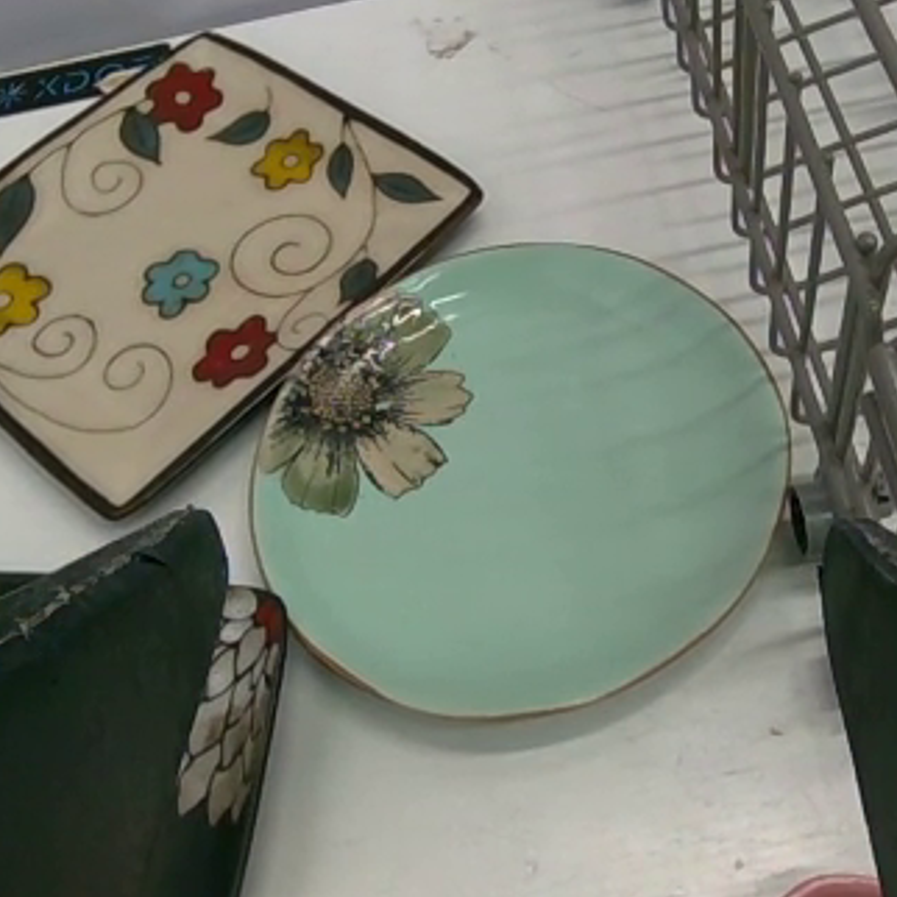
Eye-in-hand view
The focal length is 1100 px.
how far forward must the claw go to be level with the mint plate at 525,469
0.166 m
